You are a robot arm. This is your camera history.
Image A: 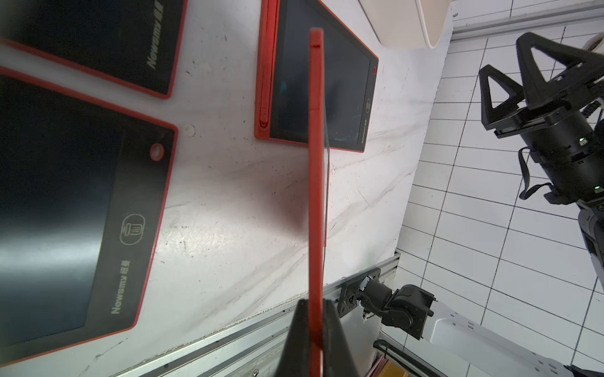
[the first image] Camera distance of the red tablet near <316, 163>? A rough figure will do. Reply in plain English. 72 mm from the camera.
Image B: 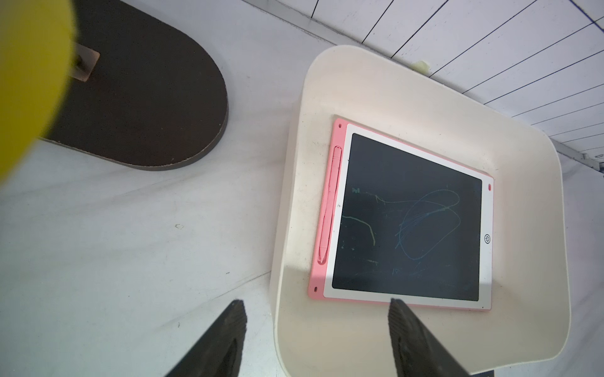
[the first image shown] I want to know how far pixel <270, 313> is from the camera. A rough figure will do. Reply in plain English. It's roughly 282 mm from the lens.
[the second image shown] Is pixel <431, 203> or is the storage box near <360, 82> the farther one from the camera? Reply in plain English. Pixel <431, 203> is the more distant one.
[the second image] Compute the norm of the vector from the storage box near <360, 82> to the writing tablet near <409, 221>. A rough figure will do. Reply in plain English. Estimated: 160 mm.
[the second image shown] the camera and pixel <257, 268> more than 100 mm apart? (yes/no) yes
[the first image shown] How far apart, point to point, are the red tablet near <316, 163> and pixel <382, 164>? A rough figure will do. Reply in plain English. Straight line: 421 mm.
